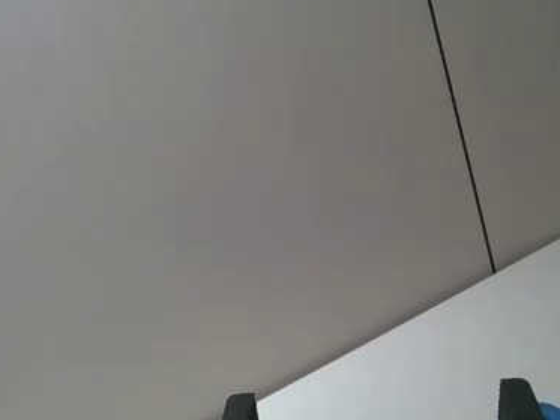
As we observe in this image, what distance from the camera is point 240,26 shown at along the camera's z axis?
0.492m

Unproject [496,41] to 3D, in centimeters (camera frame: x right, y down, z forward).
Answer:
(22.0, -17.2, 58.1)

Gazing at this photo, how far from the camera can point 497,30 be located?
1.901 ft

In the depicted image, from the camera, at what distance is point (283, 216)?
0.524 metres

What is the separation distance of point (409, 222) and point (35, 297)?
0.332 meters

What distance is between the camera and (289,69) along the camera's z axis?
511 mm

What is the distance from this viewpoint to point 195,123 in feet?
1.605

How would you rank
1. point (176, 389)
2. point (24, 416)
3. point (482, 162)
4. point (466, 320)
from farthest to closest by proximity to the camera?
point (482, 162) → point (466, 320) → point (176, 389) → point (24, 416)

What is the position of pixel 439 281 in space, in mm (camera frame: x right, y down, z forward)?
(165, 74, 600)

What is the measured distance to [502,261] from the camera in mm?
629

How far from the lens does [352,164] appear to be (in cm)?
54.3

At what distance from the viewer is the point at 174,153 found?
0.485 m

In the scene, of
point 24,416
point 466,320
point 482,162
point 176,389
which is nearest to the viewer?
point 24,416

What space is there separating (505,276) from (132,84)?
16.14 inches

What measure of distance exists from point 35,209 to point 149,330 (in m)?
0.129

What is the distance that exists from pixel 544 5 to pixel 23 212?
531 millimetres

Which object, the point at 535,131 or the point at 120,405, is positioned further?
the point at 535,131

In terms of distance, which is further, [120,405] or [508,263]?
[508,263]

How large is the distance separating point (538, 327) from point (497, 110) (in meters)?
0.227

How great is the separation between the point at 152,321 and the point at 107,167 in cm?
12.9

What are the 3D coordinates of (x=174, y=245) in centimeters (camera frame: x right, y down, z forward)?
(-8.4, 2.9, 49.2)

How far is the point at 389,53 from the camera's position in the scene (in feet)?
1.776

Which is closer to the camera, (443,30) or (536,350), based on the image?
(536,350)
